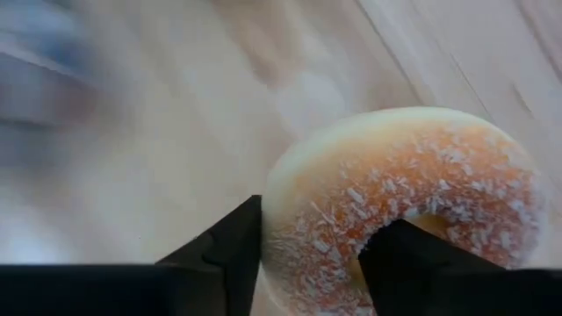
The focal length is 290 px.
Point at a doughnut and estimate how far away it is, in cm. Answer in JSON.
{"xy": [404, 197], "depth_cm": 7.7}
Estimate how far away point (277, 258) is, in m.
0.087
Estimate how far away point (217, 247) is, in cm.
6.6
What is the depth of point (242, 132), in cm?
17.5
